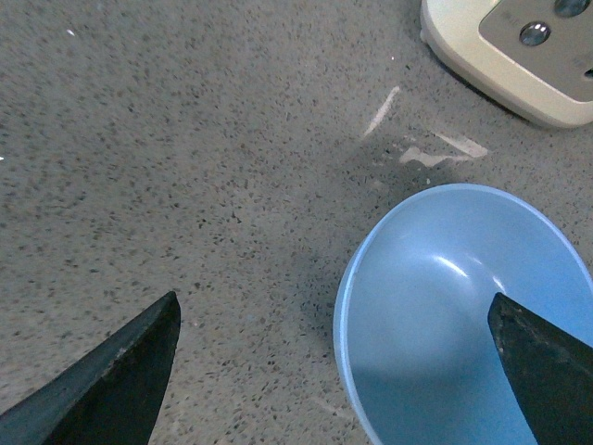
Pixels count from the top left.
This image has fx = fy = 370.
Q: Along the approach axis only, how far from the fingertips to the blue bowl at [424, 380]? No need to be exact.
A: The blue bowl at [424, 380]: 5 cm.
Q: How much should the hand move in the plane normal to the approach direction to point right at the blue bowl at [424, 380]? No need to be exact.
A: It's 6 cm right and 10 cm down.
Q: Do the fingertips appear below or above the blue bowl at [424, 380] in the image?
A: In the image, the fingertips are above the blue bowl at [424, 380].
